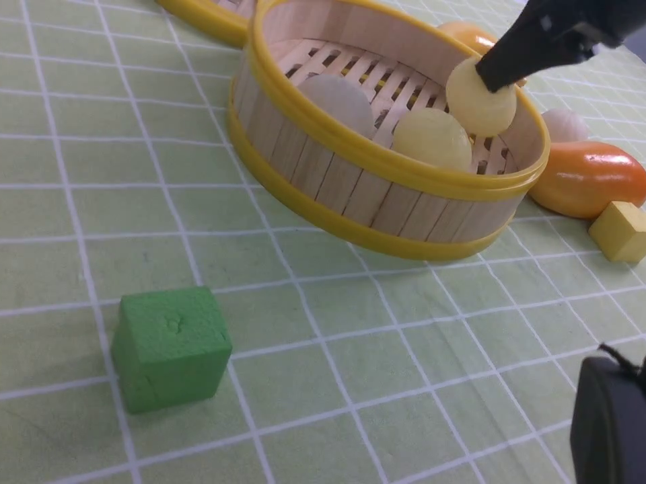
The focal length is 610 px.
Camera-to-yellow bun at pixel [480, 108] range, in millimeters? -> 432
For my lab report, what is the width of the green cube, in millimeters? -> 48
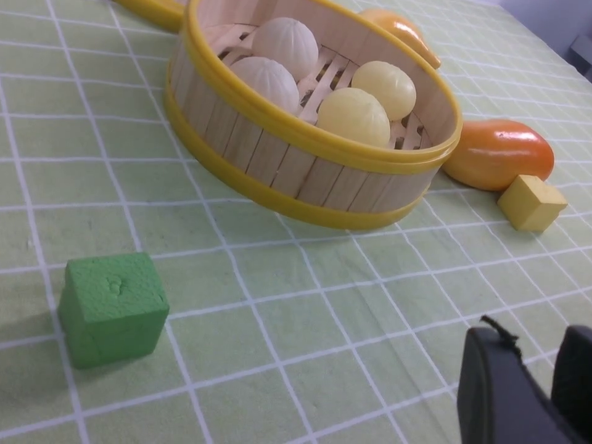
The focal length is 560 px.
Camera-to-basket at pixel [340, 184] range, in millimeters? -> 350
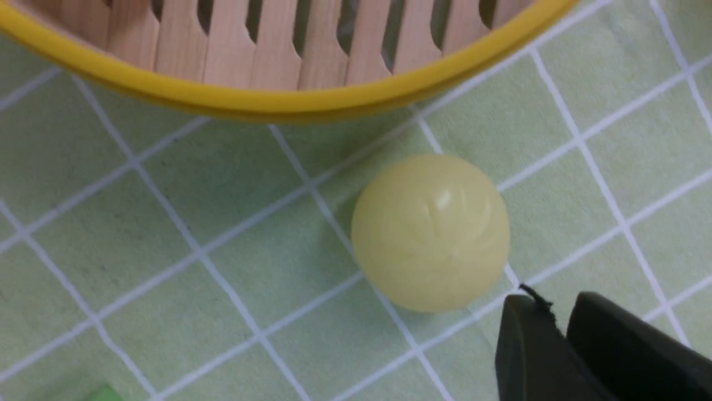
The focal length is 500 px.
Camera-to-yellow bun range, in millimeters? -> 153
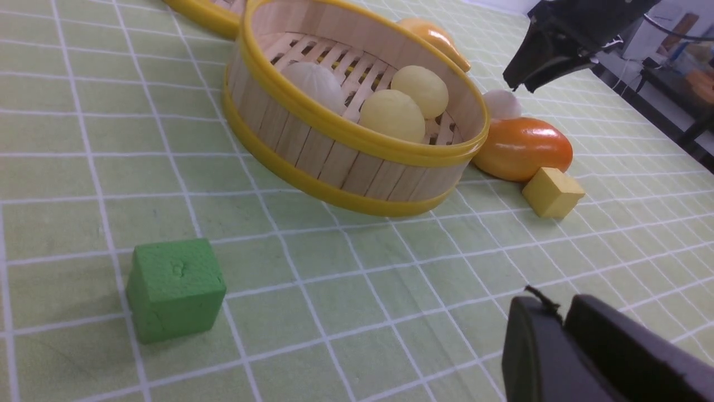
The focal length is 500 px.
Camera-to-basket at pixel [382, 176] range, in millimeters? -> 351
